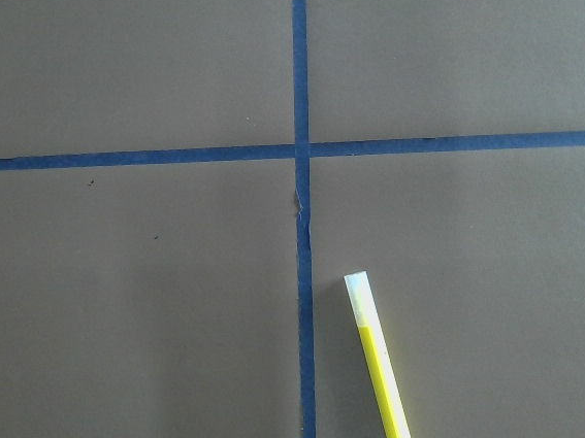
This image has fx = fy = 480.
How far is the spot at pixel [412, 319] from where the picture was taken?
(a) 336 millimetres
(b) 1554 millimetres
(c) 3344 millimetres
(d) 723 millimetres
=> a
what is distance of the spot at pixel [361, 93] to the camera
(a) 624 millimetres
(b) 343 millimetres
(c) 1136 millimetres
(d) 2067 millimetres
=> b
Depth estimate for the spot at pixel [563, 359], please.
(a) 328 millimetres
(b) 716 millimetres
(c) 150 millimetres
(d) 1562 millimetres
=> a
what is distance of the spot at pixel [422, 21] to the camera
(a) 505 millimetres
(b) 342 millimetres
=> b
